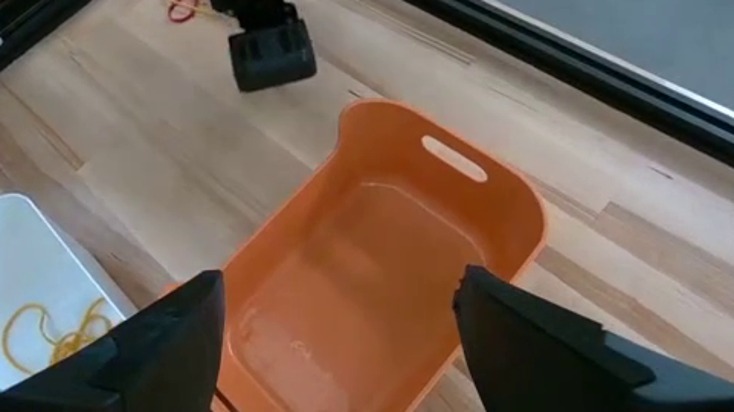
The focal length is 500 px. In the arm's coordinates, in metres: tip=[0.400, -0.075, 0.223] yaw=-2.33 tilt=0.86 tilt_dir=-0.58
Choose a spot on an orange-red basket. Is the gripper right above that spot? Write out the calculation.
Orange-red basket: at (382, 281)
Going straight down, the gripper lands at: (392, 401)
Gap right in the picture ≈ 0.000 m
Gap up in the picture ≈ 0.079 m
Picture right, in the arm's axes = (cos(yaw), sin(yaw)) = (cos(-2.33), sin(-2.33)) = (-0.688, -0.725)
Picture up, in the arm's axes = (-sin(yaw), cos(yaw)) = (0.725, -0.688)
Move = gap right · picture right + gap up · picture up = 0.000 · (-0.688, -0.725) + 0.079 · (0.725, -0.688) = (0.057, -0.054) m
Target = tip + move = (0.400, -0.075) + (0.057, -0.054) = (0.457, -0.129) m
Distance to move = √(0.057² + (-0.054)²) = 0.079 m
Lined up (within 0.02 m)? 0.079 ≥ 0.02, so no
